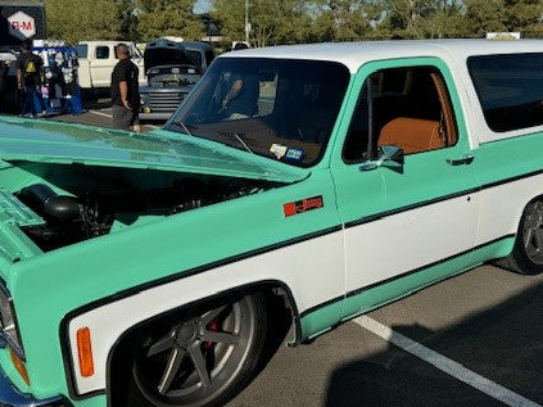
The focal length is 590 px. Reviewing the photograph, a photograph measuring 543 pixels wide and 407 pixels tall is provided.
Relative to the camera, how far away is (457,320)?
389 cm

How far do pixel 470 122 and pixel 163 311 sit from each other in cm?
225

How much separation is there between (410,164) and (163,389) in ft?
5.83

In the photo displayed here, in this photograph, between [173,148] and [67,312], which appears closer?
[67,312]

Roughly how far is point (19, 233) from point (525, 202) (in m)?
3.19

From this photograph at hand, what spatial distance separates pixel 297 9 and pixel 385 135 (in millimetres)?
41420

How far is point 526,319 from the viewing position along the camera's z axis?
3889 millimetres

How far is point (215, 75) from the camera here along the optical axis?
13.5 feet

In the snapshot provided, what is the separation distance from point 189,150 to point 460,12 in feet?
154

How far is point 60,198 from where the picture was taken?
118 inches

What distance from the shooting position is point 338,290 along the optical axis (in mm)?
3097

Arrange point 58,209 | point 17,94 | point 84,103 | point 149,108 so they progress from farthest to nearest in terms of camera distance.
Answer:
point 84,103, point 17,94, point 149,108, point 58,209

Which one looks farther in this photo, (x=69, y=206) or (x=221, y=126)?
(x=221, y=126)

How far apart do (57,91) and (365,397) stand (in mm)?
14920

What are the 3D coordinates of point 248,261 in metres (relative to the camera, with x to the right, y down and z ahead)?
(-0.10, 0.26, 2.73)

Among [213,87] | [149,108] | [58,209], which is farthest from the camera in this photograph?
[149,108]

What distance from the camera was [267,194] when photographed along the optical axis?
9.30ft

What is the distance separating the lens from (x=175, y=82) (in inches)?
524

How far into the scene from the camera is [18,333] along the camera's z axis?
2254 mm

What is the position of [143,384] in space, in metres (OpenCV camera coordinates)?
(-0.58, 0.82, 2.75)

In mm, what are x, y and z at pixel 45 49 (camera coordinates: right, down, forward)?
(-6046, -4133, 15745)

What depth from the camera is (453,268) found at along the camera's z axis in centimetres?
376
